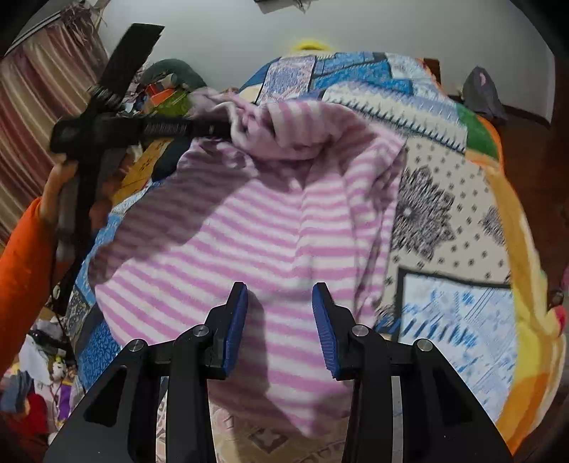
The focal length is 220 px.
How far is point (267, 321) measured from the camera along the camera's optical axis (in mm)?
126

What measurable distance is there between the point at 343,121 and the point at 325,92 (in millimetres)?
135

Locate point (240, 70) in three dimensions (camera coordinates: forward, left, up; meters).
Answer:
(1.296, 0.290, 1.258)

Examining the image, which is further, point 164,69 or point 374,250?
point 164,69

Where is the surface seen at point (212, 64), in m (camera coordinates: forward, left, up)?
(1.263, 0.517, 1.337)

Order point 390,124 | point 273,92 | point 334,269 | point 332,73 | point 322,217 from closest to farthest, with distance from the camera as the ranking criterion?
point 334,269 → point 322,217 → point 390,124 → point 332,73 → point 273,92

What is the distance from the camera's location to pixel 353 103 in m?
0.236

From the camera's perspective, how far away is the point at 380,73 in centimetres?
34.7

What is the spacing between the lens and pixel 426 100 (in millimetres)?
242

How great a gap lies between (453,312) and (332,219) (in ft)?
0.399

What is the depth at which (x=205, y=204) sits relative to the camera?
185mm

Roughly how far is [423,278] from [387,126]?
0.179 m

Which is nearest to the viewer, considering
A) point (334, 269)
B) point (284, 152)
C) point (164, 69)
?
point (334, 269)

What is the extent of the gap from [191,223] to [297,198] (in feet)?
0.304

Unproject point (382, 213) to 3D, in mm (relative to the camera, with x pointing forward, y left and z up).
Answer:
(176, -91, 21)

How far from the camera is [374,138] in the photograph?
188mm

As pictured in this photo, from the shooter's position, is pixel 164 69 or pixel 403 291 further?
pixel 164 69

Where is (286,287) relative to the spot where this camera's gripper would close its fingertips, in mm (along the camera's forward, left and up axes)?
(4, -4, 5)

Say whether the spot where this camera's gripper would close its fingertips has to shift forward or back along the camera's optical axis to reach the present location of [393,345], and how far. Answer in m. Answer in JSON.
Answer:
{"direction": "back", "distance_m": 0.057}

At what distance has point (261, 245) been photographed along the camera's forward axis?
160 millimetres

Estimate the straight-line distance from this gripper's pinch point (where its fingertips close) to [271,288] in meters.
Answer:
0.009

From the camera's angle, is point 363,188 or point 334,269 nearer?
point 334,269

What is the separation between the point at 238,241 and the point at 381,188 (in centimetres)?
13.5

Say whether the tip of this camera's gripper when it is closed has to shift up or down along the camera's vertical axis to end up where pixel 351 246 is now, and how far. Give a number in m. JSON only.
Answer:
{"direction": "up", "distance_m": 0.030}

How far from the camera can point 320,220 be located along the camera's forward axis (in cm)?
15.7

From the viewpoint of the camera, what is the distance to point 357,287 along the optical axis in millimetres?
132

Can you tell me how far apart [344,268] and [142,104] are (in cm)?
198.9
